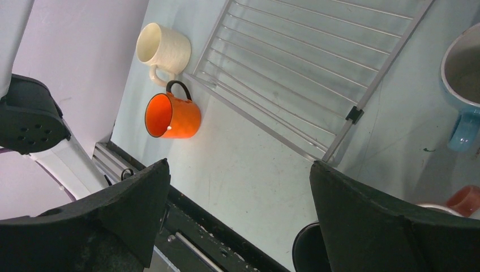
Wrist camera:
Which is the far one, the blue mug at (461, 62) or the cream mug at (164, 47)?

cream mug

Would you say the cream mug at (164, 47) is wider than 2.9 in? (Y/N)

Y.

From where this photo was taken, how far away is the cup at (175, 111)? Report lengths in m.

0.474

